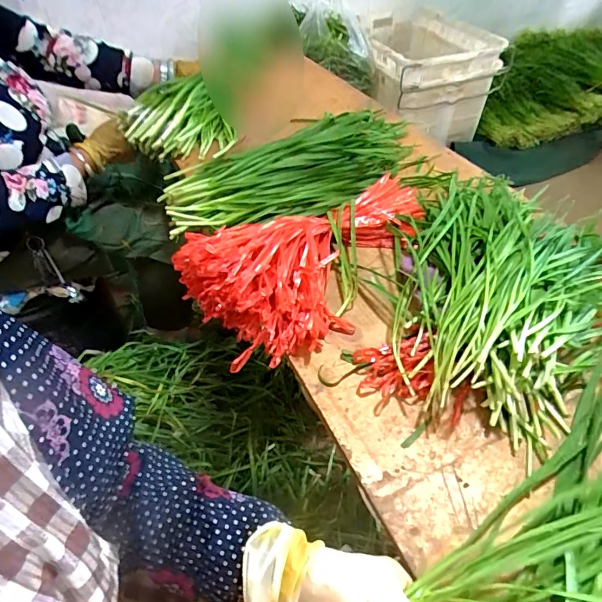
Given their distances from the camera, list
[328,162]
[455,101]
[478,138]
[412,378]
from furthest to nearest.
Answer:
[478,138]
[455,101]
[328,162]
[412,378]

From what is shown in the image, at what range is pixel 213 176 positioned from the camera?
26.16 inches

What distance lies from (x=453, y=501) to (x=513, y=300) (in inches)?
7.70

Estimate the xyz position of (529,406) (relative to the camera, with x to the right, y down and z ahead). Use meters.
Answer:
(0.221, 0.102, 0.409)

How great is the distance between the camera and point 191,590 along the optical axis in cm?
30.2

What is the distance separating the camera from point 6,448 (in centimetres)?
18.6

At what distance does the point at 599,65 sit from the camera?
2.071m

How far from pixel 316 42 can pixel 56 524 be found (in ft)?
5.736

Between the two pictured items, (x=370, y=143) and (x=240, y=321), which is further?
(x=370, y=143)

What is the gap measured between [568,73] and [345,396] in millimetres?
2513

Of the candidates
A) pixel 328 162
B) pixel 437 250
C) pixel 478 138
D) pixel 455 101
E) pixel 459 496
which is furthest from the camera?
pixel 478 138

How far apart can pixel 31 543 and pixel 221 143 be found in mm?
755

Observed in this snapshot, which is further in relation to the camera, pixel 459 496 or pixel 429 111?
pixel 429 111

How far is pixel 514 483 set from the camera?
1.235 feet

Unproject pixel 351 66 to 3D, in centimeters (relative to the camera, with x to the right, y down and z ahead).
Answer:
(18.2, -85.2, 153.5)

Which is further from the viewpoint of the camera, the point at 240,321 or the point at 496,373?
the point at 240,321

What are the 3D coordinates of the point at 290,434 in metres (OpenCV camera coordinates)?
(-0.026, 0.329, 1.043)

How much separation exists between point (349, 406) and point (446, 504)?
0.403 feet

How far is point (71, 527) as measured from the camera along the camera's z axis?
0.209 meters

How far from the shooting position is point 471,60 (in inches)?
66.84

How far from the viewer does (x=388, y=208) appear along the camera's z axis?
1.958 ft

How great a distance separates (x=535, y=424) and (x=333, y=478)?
26.75 inches

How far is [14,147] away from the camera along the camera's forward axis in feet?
2.363
